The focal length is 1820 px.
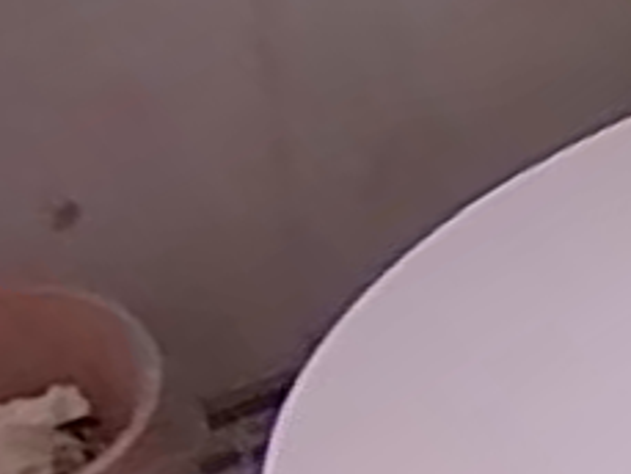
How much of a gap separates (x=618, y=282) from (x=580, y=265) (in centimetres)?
2.2

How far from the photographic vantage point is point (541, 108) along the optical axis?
1.362m

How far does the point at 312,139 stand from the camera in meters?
1.325

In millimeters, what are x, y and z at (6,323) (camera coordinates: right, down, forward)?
(-209, 59, 1247)

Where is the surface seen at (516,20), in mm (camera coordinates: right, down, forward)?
(146, -157, 1314)

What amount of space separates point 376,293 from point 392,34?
436 mm

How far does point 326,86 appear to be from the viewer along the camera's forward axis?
1301 mm

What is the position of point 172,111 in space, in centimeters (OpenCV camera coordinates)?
(-10.0, -8.8, 128.3)

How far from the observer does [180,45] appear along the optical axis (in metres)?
1.257

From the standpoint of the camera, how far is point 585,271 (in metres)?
0.923

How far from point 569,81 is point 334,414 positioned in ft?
1.652

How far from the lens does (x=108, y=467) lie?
1112mm

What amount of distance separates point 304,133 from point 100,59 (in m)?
0.163

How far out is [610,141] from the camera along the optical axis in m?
0.908

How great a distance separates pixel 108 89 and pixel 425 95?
0.233m

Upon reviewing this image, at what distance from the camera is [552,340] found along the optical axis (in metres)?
0.931

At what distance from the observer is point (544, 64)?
1.337 meters

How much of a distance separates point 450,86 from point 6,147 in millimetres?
322
